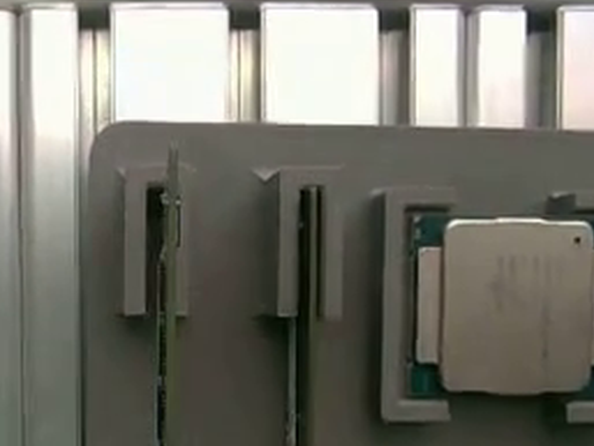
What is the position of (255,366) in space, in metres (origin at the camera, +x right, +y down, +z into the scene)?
(-0.011, 0.037, 0.236)

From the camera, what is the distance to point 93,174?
23.5 cm

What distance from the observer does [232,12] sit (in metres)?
0.25

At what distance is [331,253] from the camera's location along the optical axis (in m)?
0.22

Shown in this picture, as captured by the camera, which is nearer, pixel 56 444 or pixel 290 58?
pixel 56 444

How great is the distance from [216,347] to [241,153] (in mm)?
51

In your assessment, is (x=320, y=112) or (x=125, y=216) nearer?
(x=125, y=216)

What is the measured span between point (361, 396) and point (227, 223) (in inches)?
2.25

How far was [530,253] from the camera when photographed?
23.9 centimetres

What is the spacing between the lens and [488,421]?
0.811ft

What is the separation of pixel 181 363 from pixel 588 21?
0.469 feet

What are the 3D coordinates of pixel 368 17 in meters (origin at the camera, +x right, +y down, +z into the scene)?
(0.018, -0.054, 0.259)

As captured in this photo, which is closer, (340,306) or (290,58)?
(340,306)

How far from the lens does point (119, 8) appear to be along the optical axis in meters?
0.25

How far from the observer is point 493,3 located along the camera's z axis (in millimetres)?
268

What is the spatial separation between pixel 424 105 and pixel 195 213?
69 mm

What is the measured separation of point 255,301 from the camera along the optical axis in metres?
0.24
